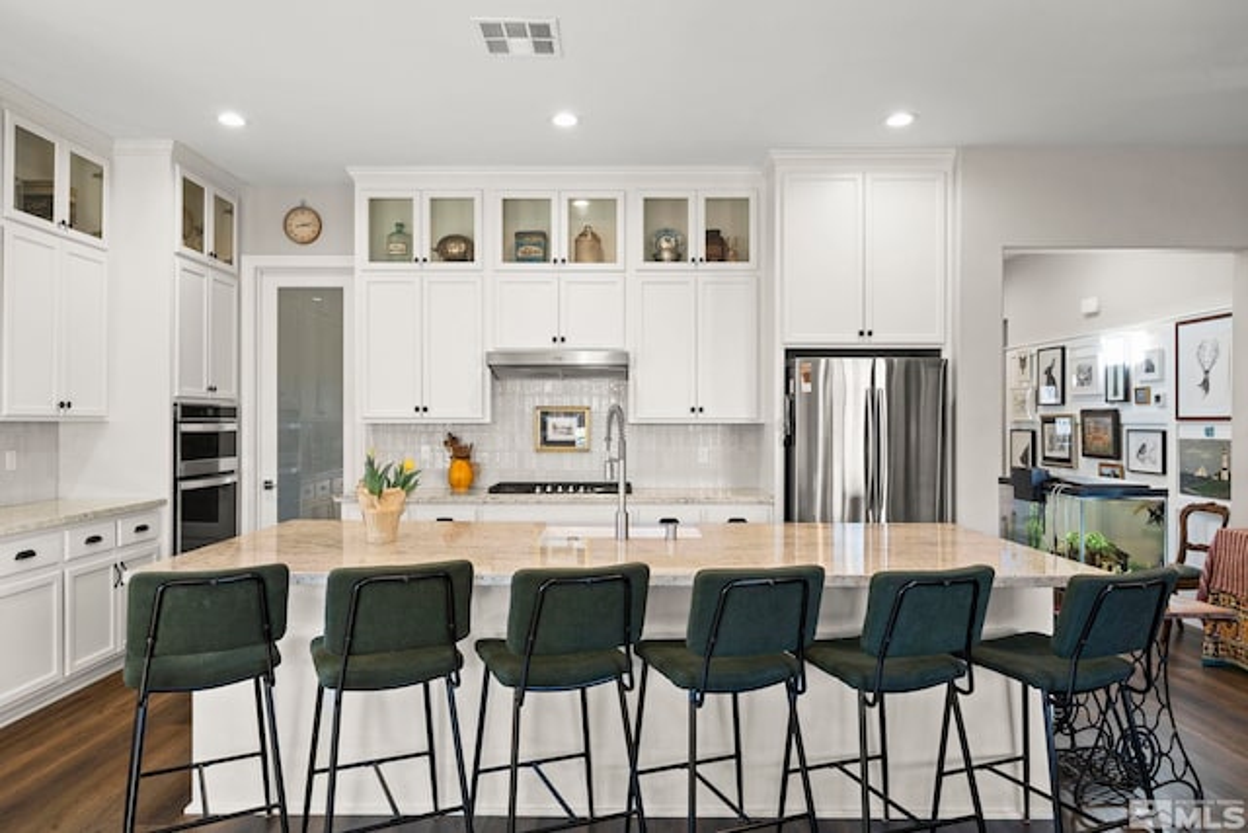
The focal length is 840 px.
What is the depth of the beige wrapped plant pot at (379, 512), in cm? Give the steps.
Edge pixels: (387, 488), (387, 544)
True size ≈ 19.6 cm
Apparent size = 544 - 488 = 56 px
Distance = focal length × true size / apparent size = 840 × 19.6 / 56 = 294.0 cm
